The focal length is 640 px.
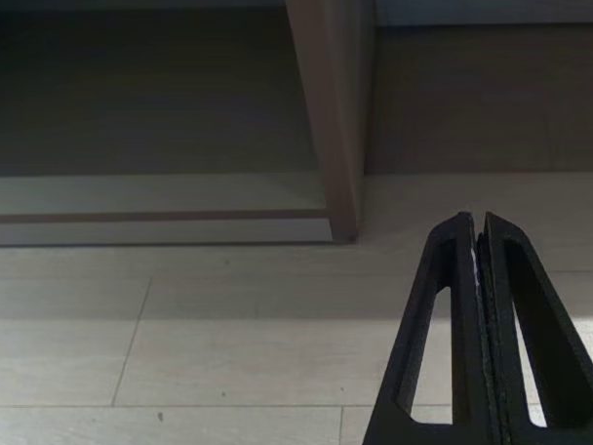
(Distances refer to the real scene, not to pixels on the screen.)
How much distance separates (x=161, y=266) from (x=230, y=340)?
17.1 centimetres

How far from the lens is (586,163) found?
0.942 meters

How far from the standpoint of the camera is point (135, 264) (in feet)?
3.186

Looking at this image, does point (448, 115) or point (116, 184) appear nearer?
point (116, 184)

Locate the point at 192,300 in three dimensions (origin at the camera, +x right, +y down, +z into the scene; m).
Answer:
(-0.138, 0.108, 0.913)

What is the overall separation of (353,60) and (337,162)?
0.157 m

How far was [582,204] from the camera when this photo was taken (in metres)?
0.893

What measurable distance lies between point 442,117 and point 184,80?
0.426 m

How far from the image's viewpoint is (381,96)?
3.653 ft

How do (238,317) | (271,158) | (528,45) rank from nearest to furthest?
(238,317), (271,158), (528,45)

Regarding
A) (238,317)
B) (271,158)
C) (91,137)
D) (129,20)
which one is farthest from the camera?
(129,20)

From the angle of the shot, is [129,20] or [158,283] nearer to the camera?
[158,283]

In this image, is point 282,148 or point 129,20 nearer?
point 282,148

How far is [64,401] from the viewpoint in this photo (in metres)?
0.846

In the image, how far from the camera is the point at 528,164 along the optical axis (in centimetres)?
96.0

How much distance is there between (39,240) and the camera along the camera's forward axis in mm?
1009

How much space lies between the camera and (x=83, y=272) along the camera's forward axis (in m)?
0.977

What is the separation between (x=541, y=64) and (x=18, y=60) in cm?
90.7

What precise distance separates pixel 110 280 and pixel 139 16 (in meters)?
0.533

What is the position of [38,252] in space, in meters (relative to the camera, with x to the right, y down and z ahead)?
(-0.369, 0.046, 1.016)

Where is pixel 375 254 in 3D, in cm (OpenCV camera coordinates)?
(11.6, 4.5, 90.5)

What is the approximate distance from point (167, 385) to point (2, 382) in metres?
0.216

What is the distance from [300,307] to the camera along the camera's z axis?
87.3 cm
